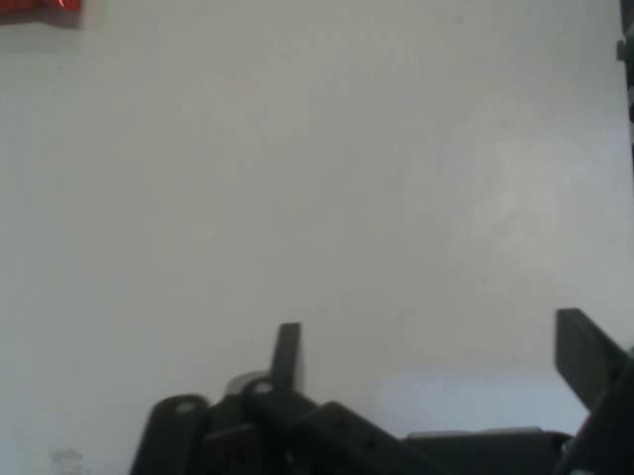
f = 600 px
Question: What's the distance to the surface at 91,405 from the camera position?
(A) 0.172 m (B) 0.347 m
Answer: B

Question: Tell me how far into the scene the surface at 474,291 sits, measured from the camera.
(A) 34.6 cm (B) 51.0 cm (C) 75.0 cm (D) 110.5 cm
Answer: A

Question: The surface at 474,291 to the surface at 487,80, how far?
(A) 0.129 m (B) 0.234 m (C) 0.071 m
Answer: A

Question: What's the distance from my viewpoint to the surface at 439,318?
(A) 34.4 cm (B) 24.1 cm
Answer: A

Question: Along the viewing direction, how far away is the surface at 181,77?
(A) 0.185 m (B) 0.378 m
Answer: B

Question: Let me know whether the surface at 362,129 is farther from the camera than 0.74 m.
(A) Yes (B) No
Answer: B

